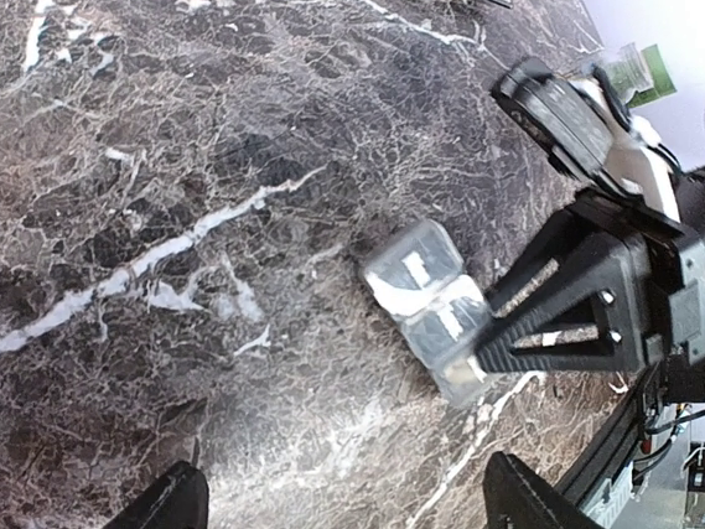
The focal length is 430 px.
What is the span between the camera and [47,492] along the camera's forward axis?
101mm

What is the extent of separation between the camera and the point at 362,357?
0.594 feet

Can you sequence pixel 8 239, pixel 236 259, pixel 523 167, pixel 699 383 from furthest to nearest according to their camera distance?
pixel 699 383 → pixel 523 167 → pixel 236 259 → pixel 8 239

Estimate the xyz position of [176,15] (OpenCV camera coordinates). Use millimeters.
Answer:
(-75, -107, 150)

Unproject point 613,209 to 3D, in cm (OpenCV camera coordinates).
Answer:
(12.0, -2.4, 16.9)

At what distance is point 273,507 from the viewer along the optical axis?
0.147 meters

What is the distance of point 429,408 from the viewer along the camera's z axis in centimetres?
19.9

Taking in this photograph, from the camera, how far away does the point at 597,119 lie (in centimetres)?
14.2

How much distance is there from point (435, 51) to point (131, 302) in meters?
0.228

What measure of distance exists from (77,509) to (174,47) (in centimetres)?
17.9

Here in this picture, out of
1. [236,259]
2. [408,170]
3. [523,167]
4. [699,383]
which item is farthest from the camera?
[699,383]

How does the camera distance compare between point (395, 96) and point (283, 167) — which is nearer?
point (283, 167)

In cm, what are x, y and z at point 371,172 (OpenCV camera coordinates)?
(0.9, -4.3, 19.8)

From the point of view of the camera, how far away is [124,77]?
0.446 feet

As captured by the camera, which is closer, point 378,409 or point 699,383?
point 378,409

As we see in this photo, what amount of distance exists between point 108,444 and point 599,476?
383 mm

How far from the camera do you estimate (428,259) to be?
179 mm

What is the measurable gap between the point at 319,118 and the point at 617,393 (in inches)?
14.35

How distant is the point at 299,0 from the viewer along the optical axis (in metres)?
0.189

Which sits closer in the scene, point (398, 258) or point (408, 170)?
point (398, 258)

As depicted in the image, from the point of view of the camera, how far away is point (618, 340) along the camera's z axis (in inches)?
6.36

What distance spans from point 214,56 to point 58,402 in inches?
5.78

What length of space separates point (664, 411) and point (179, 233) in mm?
553
